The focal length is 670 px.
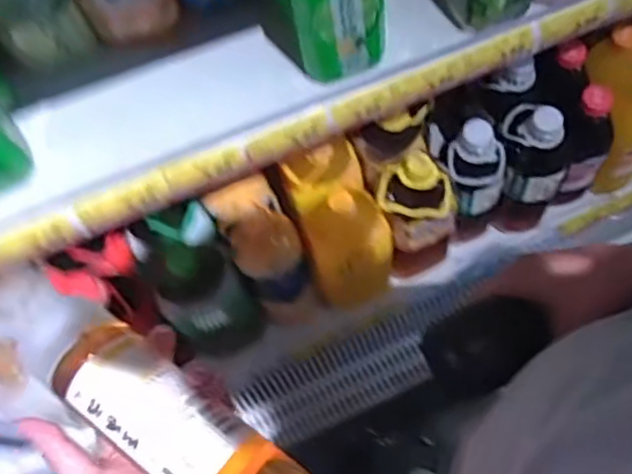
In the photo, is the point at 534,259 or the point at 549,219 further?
the point at 549,219

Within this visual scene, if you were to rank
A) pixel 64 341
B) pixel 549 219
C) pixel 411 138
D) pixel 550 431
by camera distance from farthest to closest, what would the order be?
pixel 549 219 → pixel 411 138 → pixel 64 341 → pixel 550 431

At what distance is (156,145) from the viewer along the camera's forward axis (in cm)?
77.9

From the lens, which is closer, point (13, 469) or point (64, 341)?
point (64, 341)

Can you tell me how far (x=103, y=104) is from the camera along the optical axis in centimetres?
75.5

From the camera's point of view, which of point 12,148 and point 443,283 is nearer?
point 12,148

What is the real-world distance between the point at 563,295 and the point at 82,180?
551 millimetres

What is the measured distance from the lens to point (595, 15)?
76.5cm

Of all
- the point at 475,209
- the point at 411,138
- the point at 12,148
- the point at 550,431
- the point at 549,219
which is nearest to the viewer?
the point at 550,431

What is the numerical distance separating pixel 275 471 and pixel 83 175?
1.609 ft

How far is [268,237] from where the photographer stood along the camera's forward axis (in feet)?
2.800

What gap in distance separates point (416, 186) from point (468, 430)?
14.97 inches

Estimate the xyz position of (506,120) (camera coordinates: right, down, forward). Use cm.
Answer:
(27.2, -16.6, 93.4)

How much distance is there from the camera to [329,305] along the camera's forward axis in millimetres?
1079

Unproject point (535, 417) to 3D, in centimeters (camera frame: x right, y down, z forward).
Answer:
(12.5, 10.3, 37.3)

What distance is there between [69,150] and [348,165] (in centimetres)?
34.0

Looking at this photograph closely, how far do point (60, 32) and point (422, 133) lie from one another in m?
0.437

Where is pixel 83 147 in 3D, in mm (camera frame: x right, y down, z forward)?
(-253, -99, 771)

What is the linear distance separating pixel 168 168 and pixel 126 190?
0.161ft

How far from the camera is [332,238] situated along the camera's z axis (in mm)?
856

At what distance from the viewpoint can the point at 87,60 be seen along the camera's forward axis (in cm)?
74.8

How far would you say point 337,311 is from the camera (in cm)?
108.6

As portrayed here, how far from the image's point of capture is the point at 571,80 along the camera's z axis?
3.043 ft
